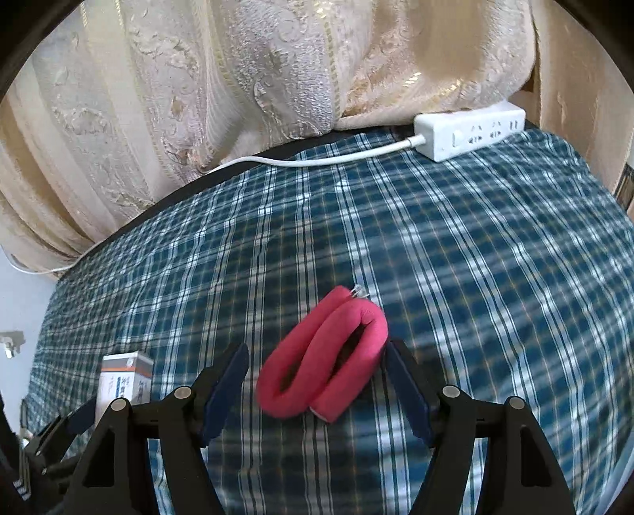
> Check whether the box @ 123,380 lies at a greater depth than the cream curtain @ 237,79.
no
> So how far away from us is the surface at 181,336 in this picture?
Relative to the camera, the surface at 181,336 sits at a depth of 6.7 in.
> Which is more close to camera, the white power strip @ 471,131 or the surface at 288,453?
Looking at the white power strip @ 471,131 and the surface at 288,453, what sits nearer the lens is the surface at 288,453.
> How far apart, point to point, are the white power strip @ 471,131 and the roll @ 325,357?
The roll @ 325,357 lies at a distance from the white power strip @ 471,131 of about 10.1 in.
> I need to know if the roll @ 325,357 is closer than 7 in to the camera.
yes
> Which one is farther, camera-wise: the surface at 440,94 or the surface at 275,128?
Of the surface at 440,94 and the surface at 275,128, the one farther from the camera is the surface at 275,128.
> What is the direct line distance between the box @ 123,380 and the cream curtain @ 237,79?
Going straight from the box @ 123,380 to the cream curtain @ 237,79 covers 11.6 in.
